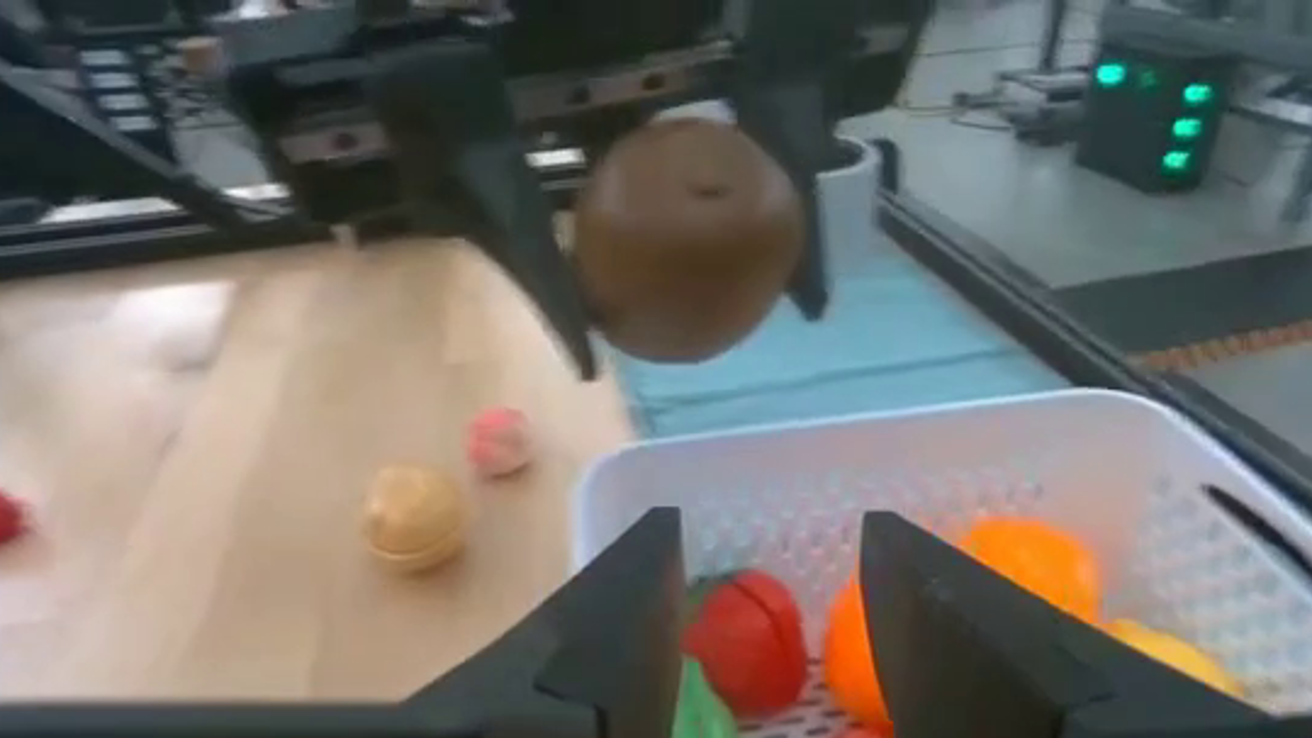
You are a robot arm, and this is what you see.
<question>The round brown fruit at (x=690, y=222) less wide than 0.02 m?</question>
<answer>No</answer>
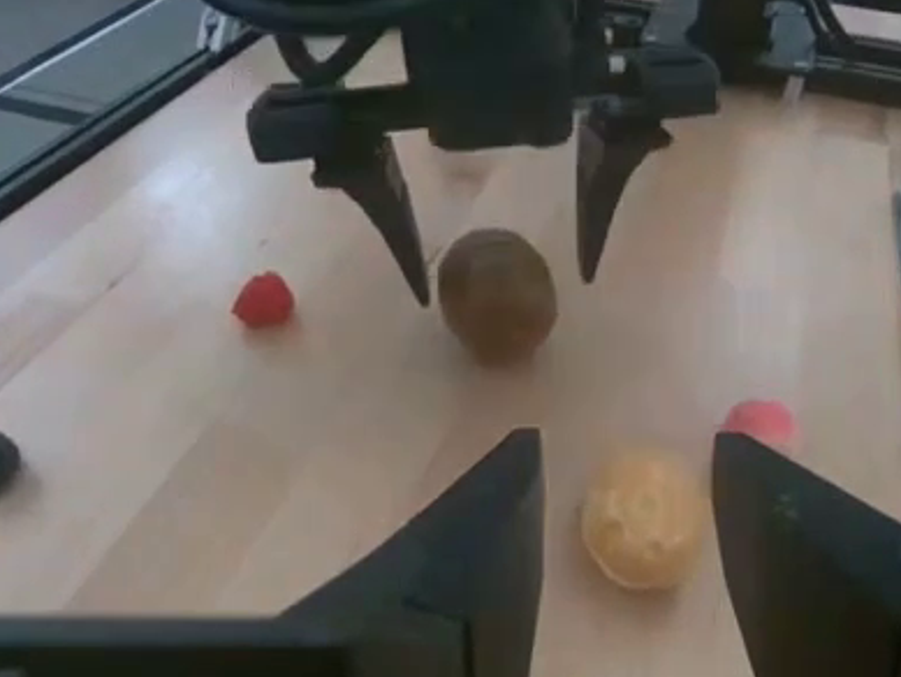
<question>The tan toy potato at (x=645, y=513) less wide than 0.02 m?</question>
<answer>No</answer>
